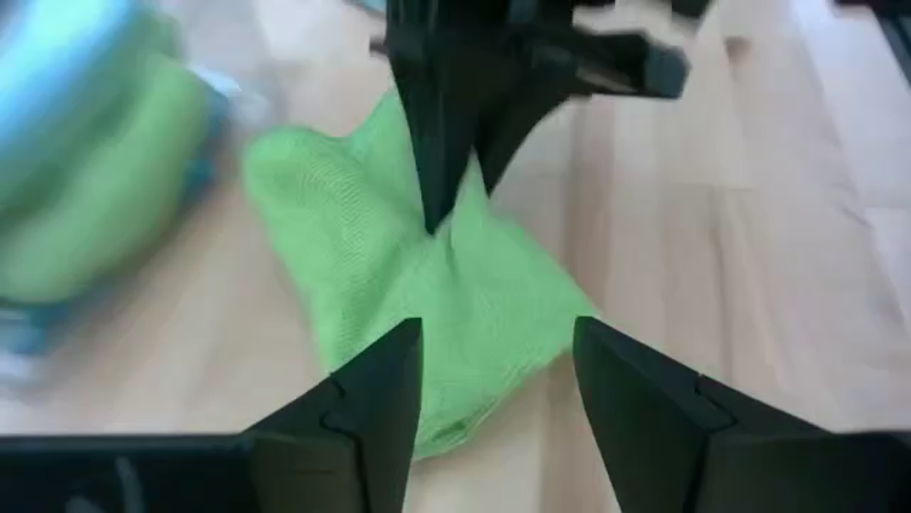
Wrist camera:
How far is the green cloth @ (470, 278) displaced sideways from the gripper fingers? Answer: 0.6 cm left
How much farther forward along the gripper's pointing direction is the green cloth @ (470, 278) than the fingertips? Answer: 6.2 cm
